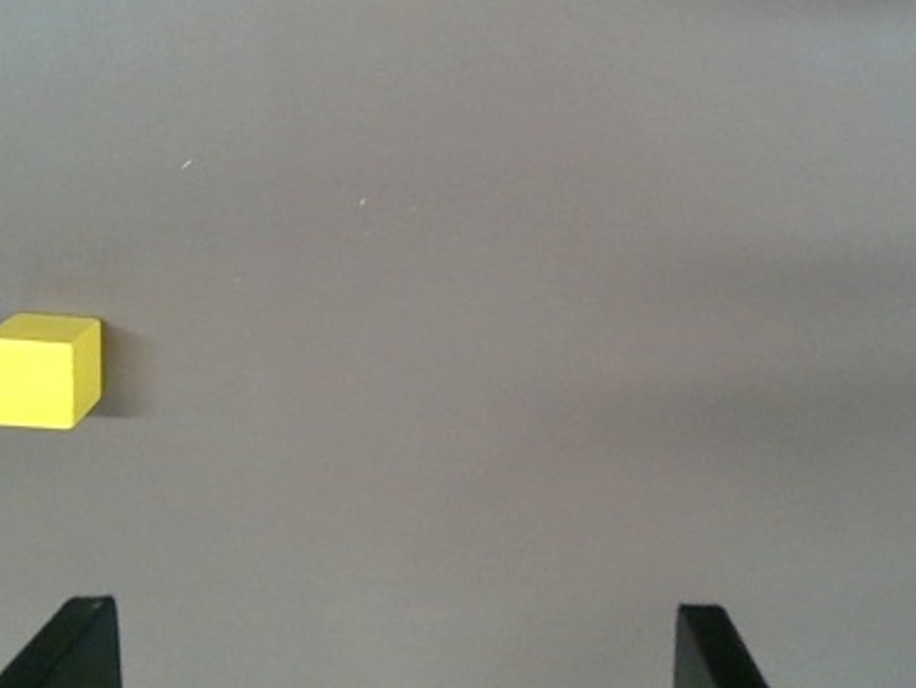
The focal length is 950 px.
Sideways move to line up with the yellow block at (40,363), please. Measure in mm.
Close to 214 mm to the left.
Estimate the distance from the camera to the yellow block at (40,363). Measure in mm.
It's roughly 503 mm from the lens.
